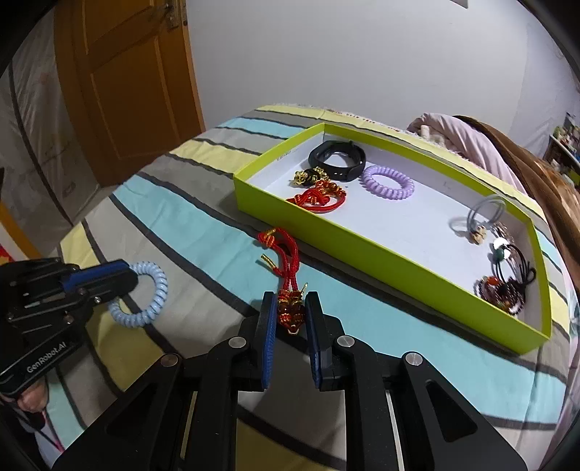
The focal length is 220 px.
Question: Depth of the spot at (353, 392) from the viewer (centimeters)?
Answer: About 5.1 cm

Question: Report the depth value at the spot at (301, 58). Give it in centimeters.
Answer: About 83.2 cm

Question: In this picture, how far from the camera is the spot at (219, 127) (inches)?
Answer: About 12.6 in

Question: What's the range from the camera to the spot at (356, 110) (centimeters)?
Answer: About 102.7 cm

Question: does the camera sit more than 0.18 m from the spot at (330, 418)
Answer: No

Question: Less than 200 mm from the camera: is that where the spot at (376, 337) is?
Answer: Yes

